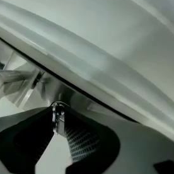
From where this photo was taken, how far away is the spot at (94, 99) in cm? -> Approximately 13.8 cm.
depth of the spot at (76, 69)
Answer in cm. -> Approximately 10.4 cm.
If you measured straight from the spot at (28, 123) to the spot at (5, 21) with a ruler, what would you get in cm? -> Approximately 12.9 cm.
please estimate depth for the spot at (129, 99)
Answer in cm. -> Approximately 12.1 cm.
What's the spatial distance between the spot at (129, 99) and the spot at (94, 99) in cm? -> Approximately 4.5 cm.
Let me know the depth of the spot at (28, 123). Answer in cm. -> Approximately 6.8 cm.
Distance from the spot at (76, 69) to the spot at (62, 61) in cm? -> Approximately 1.8 cm.
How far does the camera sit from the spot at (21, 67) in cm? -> Approximately 10.4 cm.
